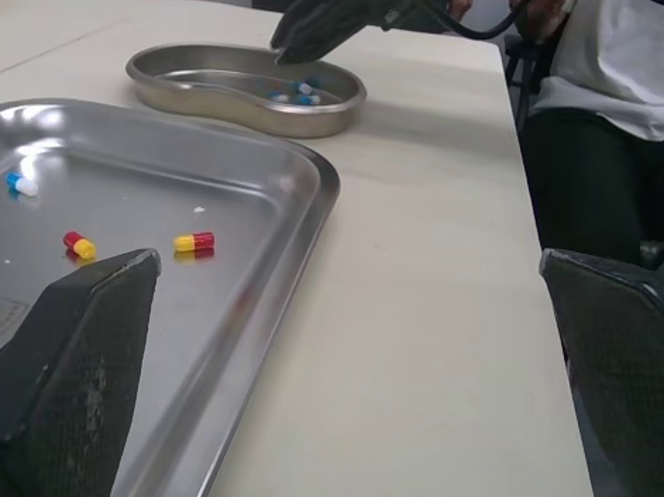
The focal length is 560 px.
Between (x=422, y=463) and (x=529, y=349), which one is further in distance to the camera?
(x=529, y=349)

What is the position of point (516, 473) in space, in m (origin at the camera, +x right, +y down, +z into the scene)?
(0.059, 0.072, 0.184)

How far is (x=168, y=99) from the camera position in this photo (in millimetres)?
366

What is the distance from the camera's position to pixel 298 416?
7.49 inches

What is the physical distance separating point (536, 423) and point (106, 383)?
168mm

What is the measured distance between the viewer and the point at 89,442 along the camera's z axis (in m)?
0.069

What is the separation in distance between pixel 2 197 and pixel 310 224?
16.3 centimetres

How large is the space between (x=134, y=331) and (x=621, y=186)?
0.953 meters

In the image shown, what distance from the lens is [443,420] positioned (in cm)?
19.7

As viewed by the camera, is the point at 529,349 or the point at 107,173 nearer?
the point at 529,349

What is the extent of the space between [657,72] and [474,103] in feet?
2.278

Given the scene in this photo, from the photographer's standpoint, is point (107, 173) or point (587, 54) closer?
point (107, 173)

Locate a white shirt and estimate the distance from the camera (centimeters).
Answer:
(642,45), 95.8 centimeters

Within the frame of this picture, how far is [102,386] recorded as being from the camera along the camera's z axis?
0.237 feet

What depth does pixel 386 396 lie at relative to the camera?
0.663 ft

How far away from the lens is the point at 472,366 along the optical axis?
219 mm

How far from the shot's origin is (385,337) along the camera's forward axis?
0.742ft

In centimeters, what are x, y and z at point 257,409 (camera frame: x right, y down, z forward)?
(-2.5, 5.4, 19.0)
